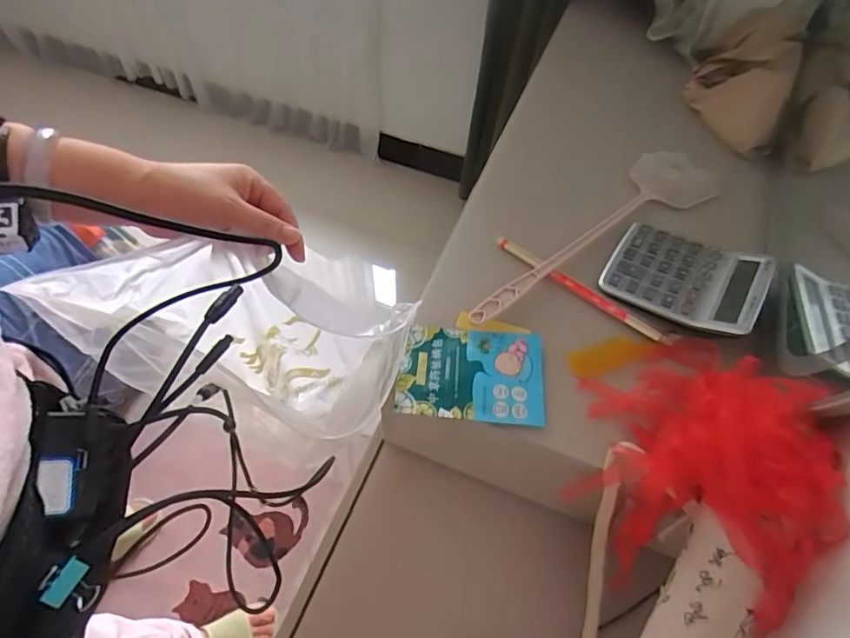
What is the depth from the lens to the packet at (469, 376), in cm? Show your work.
Opposite edges: (400, 368), (544, 380)
Real span parallel to the image plane ≈ 15.5 cm
Span in pixels = √((544 − 400)² + (380 − 368)²) = 144 px
Focal length ≈ 540 px
Depth = focal length × real span ÷ span in pixels = 540 × 15.5 ÷ 144 = 58.1 cm
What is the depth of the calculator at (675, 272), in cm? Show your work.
Opposite edges: (607, 260), (764, 301)
Real span parallel to the image plane ≈ 19.0 cm
Span in pixels = √((764 − 607)² + (301 − 260)²) = 162 px
Depth = focal length × real span ÷ span in pixels = 540 × 19.0 ÷ 162 = 63.3 cm
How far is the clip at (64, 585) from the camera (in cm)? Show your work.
Opposite edges: (80, 560), (46, 605)
Real span parallel to the image plane ≈ 3.3 cm
Span in pixels = √((80 − 46)² + (605 − 560)²) = 56 px
Depth = focal length × real span ÷ span in pixels = 540 × 3.3 ÷ 56 = 31.8 cm
